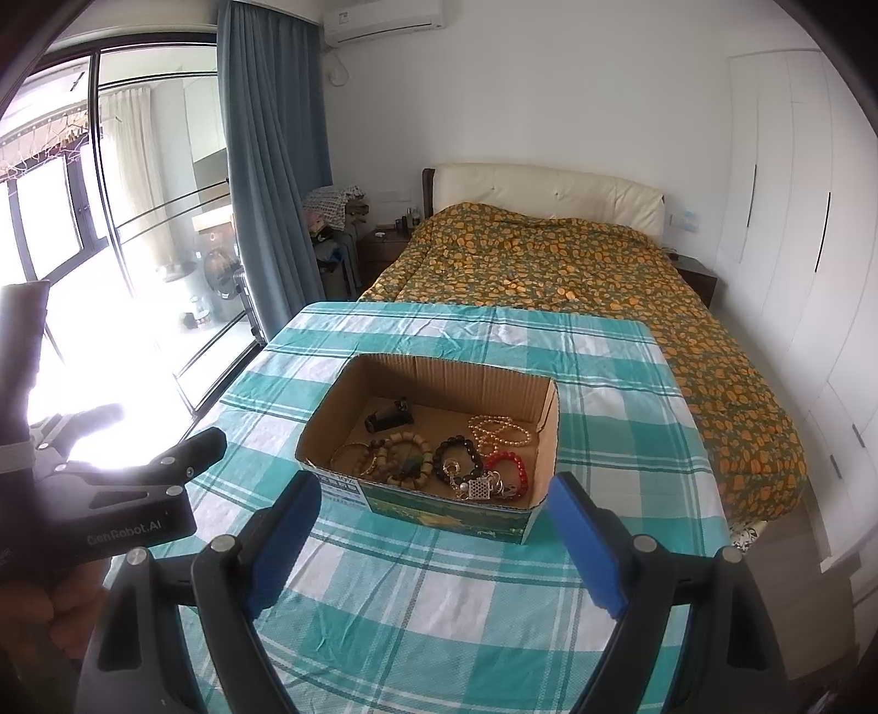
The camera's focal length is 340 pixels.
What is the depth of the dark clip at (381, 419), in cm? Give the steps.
Physical span ≈ 6.9 cm
Endpoints: (365, 426), (410, 409)
Span in the image = sqrt((410 - 365)^2 + (426 - 409)^2) = 48 px
Distance = focal length * physical span / span in the image = 340 * 6.9 / 48 = 48.9 cm
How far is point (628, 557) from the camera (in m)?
0.075
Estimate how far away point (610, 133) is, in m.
1.634
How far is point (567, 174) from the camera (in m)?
1.846
